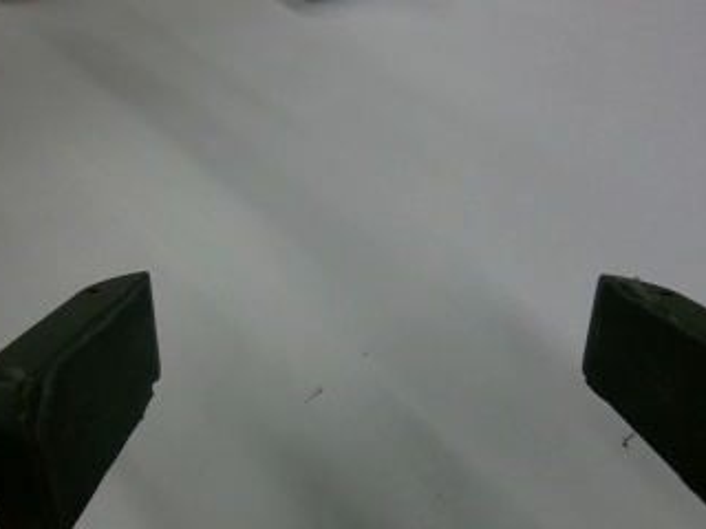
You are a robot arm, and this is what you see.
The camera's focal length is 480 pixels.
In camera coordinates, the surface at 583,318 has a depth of 15.4 centimetres.
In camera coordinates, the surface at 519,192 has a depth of 17.9 centimetres.
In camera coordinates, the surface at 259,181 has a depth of 17.5 centimetres.
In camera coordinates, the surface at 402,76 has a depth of 21.0 centimetres.
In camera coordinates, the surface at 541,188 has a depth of 18.0 centimetres.
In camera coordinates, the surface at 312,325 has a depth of 14.7 centimetres.
